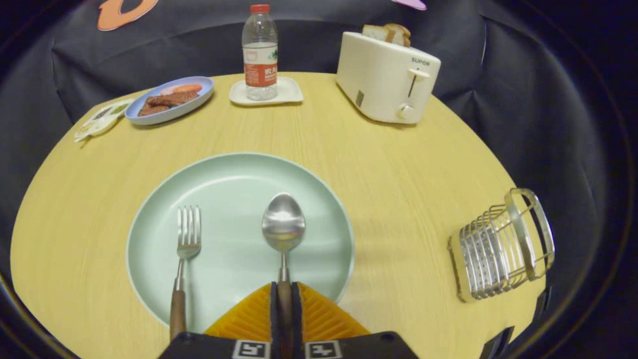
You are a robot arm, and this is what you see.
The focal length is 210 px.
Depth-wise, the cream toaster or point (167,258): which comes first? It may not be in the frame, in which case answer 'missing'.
point (167,258)
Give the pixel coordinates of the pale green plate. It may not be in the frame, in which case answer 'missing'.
(229,183)
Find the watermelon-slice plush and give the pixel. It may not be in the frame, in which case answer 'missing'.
missing
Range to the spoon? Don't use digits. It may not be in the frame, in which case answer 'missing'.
seven inches
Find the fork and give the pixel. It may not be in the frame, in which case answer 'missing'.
(189,247)
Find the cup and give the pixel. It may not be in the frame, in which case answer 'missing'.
missing
